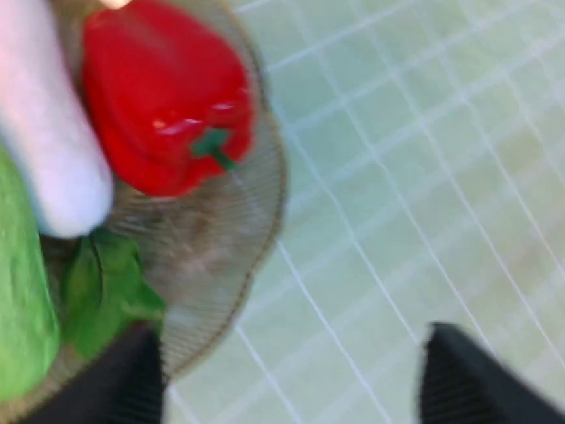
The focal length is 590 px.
### Check whether the spot at pixel (173, 128) lies at a greater depth than the spot at pixel (555, 269). True or false?
false

### How far does the spot at pixel (365, 328) lie from the point of view of this shot? Use millimetres.
367 mm from the camera.

### Which sits further from the lens, the spot at pixel (361, 50) or the spot at pixel (292, 315)?
The spot at pixel (361, 50) sits farther back.

